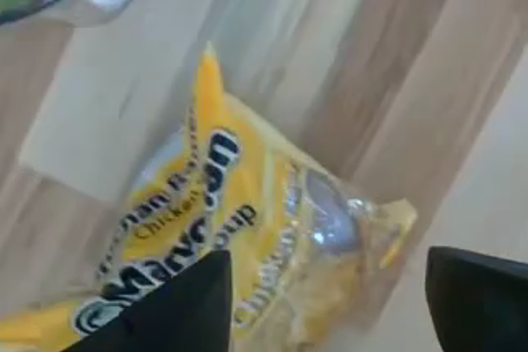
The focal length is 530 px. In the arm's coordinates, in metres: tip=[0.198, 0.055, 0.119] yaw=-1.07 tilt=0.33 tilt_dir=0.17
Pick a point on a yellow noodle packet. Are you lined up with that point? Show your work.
Yellow noodle packet: at (263, 246)
Where the gripper would land: (287, 232)
Offset right in the image: about -0.009 m
Offset up in the image: about -0.005 m
Image right, in the arm's axes = (cos(yaw), sin(yaw)) = (cos(-1.07), sin(-1.07)) = (0.480, -0.877)
Image up, in the arm's axes = (-sin(yaw), cos(yaw)) = (0.877, 0.480)
Move = offset right * image right + offset up * image up = -0.009 * (0.480, -0.877) + (-0.005) * (0.877, 0.480) = (-0.009, 0.005) m
Goal = tip + move = (0.198, 0.055) + (-0.009, 0.005) = (0.189, 0.060) m
Distance to move = sqrt((-0.009)^2 + 0.005^2) = 0.010 m
Lined up (within 0.02 m)? 0.010 < 0.02, so yes
